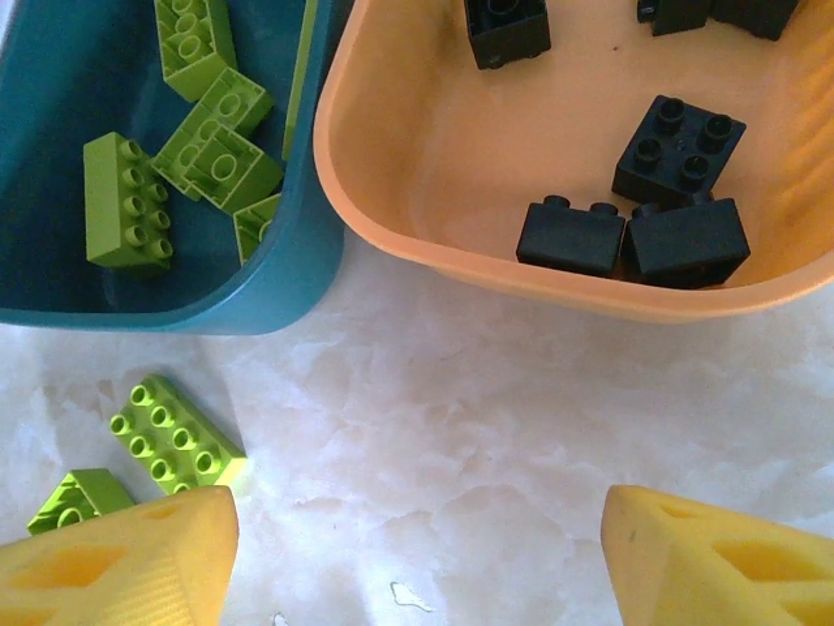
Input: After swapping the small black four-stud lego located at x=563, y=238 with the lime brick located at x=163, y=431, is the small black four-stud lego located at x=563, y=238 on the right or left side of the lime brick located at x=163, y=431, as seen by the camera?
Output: Left
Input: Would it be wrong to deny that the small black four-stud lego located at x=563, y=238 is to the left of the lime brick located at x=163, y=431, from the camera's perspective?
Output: No
